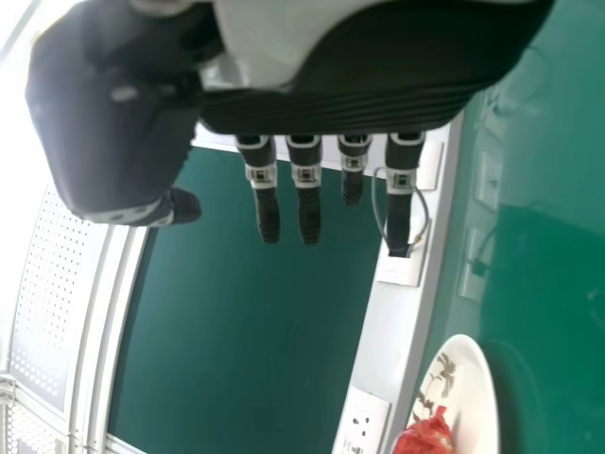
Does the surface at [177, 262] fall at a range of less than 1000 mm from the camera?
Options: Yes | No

Yes

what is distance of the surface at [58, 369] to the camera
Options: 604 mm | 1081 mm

604 mm

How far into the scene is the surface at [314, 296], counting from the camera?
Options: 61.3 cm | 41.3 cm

61.3 cm

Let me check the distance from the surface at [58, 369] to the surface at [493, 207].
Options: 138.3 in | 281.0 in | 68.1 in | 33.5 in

33.5 in

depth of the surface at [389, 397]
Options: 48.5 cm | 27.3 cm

48.5 cm

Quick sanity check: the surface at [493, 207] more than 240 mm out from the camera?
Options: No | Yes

Yes

